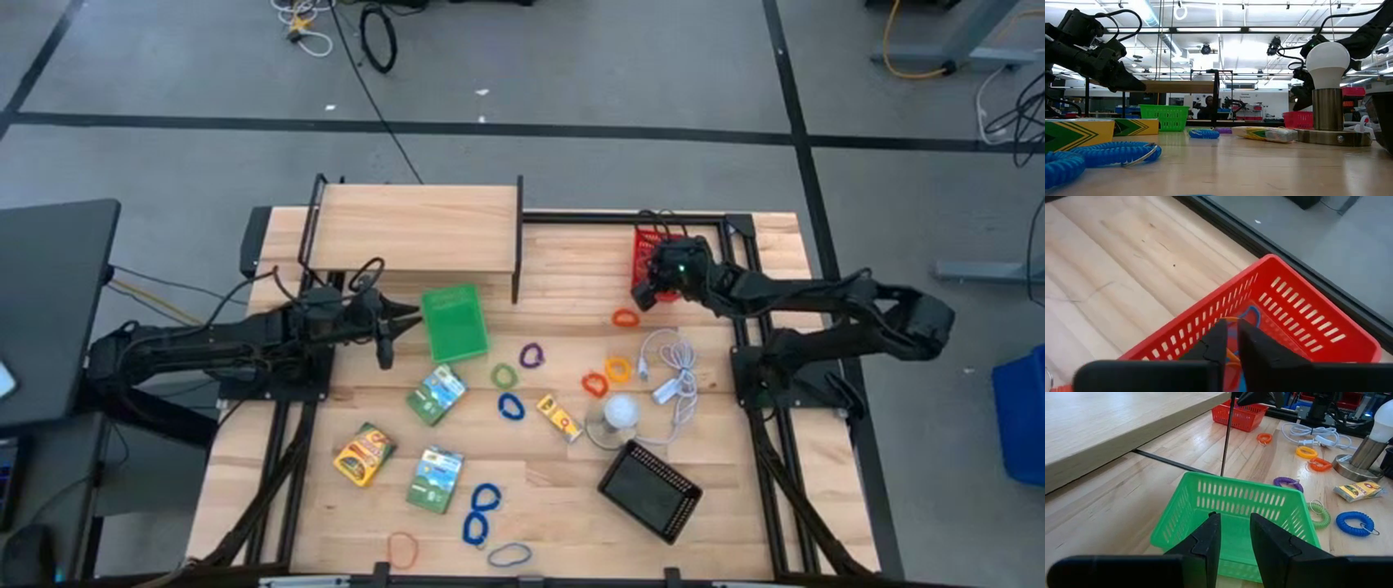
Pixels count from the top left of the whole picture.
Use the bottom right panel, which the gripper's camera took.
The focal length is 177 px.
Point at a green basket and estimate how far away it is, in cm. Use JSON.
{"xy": [1235, 503], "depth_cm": 24.7}
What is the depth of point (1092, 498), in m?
0.26
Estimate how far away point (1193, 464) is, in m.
0.36
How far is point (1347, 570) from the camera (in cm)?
3.5
